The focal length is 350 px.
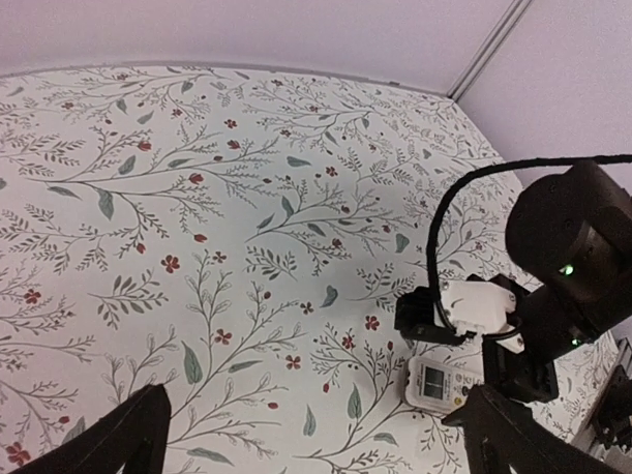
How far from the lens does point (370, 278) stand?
1.211ft

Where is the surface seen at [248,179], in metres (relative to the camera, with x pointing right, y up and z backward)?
(-0.074, 0.063, -0.381)

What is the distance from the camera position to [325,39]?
56.0cm

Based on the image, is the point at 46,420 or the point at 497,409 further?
the point at 46,420

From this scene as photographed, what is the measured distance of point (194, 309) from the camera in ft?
0.913

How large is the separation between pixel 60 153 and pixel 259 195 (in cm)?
22.7

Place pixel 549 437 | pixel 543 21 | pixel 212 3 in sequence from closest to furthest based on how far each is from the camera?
pixel 549 437 → pixel 212 3 → pixel 543 21

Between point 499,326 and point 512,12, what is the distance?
798mm

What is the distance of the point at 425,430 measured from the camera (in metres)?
0.292

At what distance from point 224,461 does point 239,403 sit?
0.157ft

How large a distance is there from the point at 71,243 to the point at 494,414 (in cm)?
32.2

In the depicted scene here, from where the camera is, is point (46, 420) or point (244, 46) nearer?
point (46, 420)

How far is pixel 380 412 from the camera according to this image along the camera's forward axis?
287 millimetres

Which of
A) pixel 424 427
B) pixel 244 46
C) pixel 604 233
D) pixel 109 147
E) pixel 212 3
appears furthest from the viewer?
pixel 244 46

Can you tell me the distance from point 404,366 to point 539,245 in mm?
206

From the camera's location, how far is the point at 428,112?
0.680m

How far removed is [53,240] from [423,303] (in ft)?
1.015

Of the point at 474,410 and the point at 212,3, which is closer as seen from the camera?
the point at 474,410

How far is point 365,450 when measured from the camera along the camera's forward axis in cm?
26.2

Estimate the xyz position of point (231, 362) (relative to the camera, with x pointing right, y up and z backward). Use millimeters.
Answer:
(-68, -101, -266)

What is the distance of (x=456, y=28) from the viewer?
64.3cm

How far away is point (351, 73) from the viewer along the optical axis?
0.650 meters

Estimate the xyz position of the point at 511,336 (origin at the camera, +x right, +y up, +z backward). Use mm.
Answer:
(141, -73, -223)
